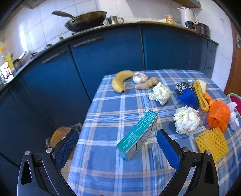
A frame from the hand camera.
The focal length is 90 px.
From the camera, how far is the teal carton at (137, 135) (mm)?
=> 130 mm
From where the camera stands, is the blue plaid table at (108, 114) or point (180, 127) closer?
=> point (180, 127)
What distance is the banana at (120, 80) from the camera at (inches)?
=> 12.7 in
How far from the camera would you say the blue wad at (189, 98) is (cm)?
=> 17.2 cm
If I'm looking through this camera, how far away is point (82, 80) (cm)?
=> 47.9 cm
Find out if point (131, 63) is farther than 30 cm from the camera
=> yes
